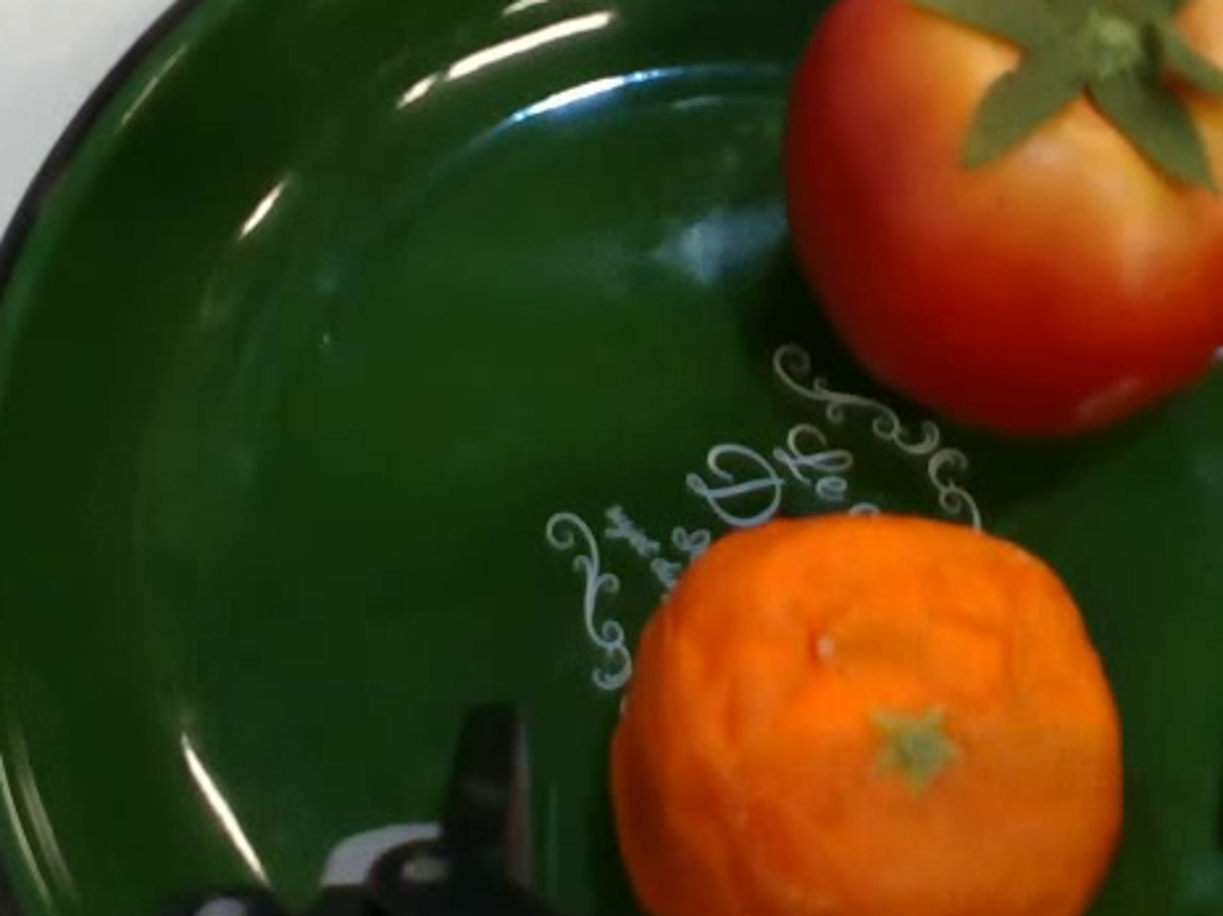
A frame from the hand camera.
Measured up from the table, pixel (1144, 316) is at 50 millimeters.
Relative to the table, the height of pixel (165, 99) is 26 millimeters.
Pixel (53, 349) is 23 millimeters above the table.
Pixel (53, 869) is 26 millimeters above the table.
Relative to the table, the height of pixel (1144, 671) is 0 millimeters.
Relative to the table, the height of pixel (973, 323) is 45 millimeters.
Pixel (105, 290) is 19 millimeters above the table.
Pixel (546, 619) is 0 millimeters above the table.
